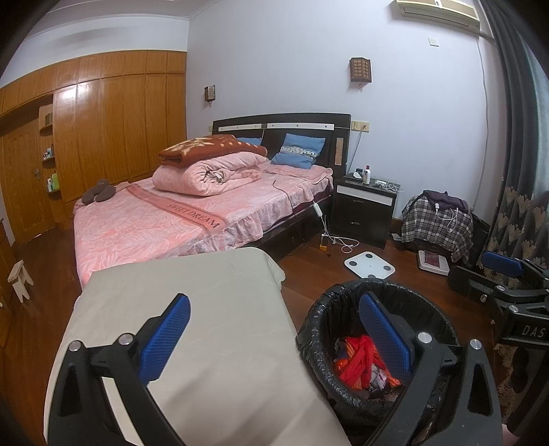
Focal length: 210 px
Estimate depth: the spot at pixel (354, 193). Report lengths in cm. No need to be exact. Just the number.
149
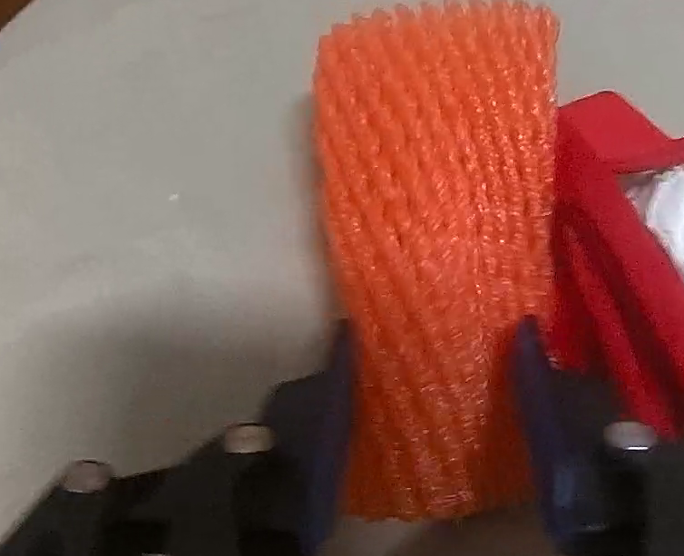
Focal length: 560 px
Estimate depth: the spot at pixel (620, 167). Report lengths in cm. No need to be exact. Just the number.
13
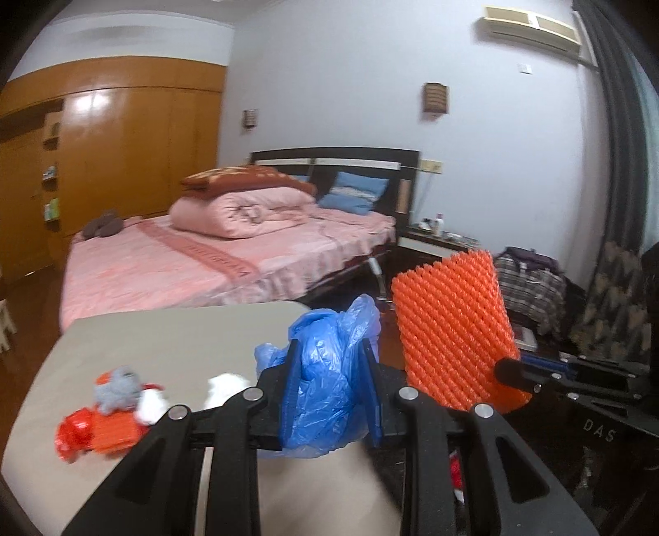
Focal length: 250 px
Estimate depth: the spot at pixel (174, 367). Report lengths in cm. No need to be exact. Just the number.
31
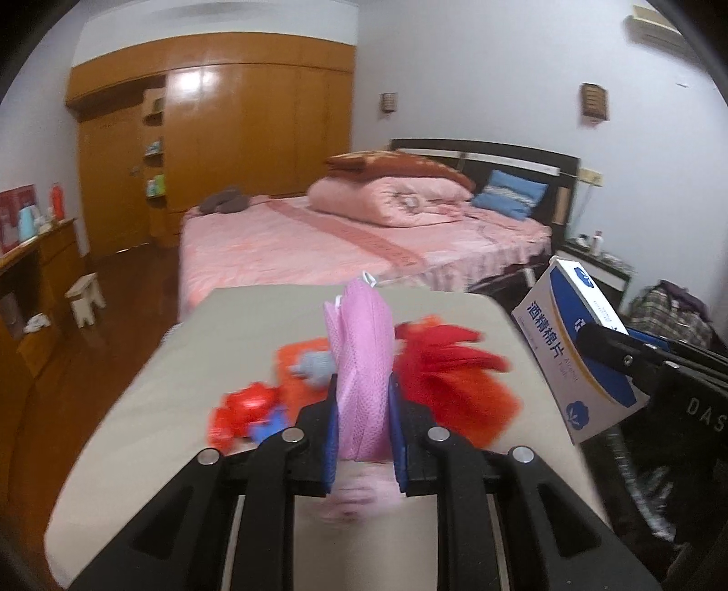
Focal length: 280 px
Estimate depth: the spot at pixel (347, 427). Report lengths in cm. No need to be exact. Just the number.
10
